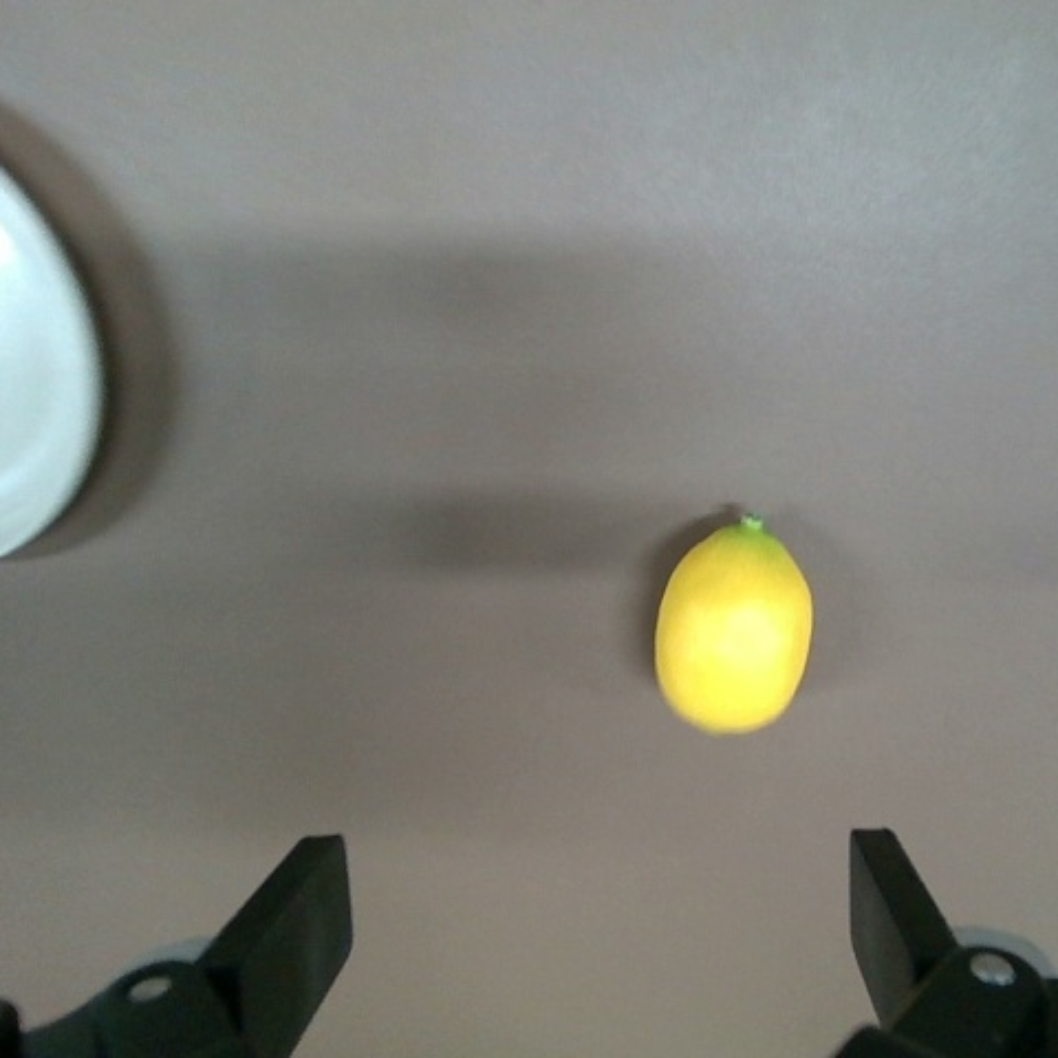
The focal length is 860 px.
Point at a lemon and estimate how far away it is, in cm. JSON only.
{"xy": [737, 605], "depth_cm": 29.1}
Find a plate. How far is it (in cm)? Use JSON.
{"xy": [23, 340], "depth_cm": 30.2}
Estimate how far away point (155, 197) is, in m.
0.298
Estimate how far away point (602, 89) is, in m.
0.286
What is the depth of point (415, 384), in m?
0.319
